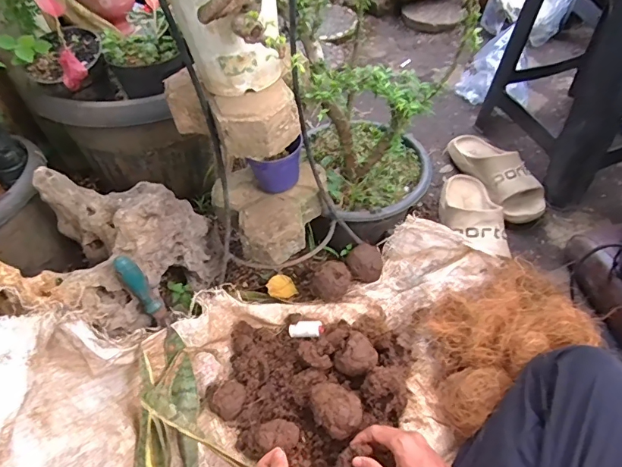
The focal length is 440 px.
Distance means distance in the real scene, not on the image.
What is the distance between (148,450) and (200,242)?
332 mm

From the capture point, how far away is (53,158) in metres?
1.06

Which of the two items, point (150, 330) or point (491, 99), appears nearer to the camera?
point (150, 330)

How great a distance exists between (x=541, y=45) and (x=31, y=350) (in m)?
1.54

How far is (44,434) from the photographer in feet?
1.56

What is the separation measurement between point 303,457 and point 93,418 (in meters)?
0.28

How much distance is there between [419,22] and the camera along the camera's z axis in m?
1.55

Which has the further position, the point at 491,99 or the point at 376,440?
the point at 491,99

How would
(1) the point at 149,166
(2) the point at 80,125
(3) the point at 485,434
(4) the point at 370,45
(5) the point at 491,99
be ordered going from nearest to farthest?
1. (3) the point at 485,434
2. (2) the point at 80,125
3. (1) the point at 149,166
4. (5) the point at 491,99
5. (4) the point at 370,45

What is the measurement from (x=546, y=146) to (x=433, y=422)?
601 millimetres

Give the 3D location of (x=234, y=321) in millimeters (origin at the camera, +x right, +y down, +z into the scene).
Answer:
(-128, 147, 734)

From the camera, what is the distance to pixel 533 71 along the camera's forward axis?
1.08 m

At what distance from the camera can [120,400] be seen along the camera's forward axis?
0.62 meters

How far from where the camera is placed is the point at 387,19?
63.11 inches

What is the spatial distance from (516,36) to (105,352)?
1.08 meters

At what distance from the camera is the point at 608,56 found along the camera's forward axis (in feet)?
2.73

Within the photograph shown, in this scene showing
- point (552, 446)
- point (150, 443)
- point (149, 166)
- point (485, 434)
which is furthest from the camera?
point (149, 166)

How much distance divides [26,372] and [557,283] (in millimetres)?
795

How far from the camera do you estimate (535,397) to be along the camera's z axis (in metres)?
0.52

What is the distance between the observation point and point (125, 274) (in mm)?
588

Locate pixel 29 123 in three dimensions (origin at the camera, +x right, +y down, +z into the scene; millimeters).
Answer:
(-650, -255, 1018)

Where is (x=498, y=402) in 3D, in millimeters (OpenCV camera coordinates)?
(248, 224, 581)

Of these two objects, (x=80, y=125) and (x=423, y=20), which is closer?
(x=80, y=125)
